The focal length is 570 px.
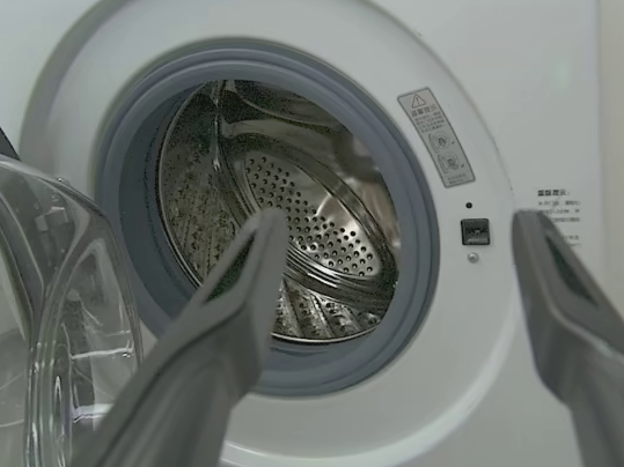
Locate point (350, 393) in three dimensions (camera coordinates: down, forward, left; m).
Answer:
(0.152, 0.558, -0.037)

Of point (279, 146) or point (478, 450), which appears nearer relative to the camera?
point (478, 450)

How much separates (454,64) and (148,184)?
360 millimetres

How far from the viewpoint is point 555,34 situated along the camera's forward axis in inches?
14.01

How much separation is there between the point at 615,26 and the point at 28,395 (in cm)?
89.6

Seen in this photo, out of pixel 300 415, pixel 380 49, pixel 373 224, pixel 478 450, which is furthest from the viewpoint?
pixel 373 224

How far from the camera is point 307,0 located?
0.429 m

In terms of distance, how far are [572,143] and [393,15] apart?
0.156m

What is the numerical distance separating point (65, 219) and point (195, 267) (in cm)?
24.5

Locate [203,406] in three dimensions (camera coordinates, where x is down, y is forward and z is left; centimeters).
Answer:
(2.3, 8.2, 1.5)

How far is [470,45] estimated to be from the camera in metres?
0.381

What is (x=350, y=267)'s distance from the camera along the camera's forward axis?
93.6 centimetres

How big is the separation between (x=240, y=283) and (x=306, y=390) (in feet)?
1.636

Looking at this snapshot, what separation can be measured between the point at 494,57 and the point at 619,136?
644 mm

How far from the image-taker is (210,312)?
0.092 m

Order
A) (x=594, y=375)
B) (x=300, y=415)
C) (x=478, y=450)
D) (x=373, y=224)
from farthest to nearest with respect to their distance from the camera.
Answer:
(x=373, y=224) → (x=300, y=415) → (x=478, y=450) → (x=594, y=375)

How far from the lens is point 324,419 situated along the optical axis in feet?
1.897

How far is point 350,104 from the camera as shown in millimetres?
449

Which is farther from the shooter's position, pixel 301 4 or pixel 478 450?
pixel 478 450

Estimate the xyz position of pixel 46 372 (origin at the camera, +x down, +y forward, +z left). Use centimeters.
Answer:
(9.4, 42.2, 18.0)

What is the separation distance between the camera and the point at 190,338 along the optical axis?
0.088 metres

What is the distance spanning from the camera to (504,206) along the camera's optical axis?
1.397 feet

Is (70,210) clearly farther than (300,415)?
No
